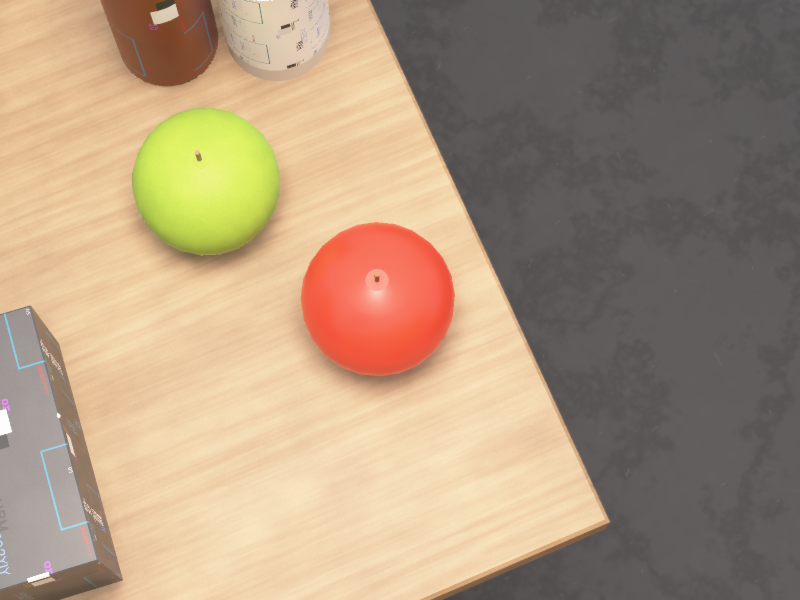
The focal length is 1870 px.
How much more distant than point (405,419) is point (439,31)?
34.2 inches

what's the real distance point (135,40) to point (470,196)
33.9 inches

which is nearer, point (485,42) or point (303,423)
point (303,423)

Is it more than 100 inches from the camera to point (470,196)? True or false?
false

